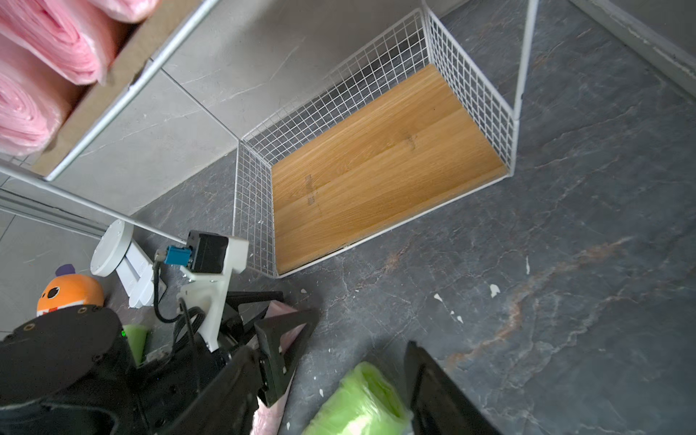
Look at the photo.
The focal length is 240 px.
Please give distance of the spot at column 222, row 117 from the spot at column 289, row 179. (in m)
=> approx. 0.227 metres
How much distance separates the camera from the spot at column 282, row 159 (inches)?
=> approx. 16.8 inches
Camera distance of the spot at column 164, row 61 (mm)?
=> approx. 121 millimetres
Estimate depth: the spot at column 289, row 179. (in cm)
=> approx. 39.5 centimetres
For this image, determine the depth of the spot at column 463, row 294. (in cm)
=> approx. 22.7 centimetres
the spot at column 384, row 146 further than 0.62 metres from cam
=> no
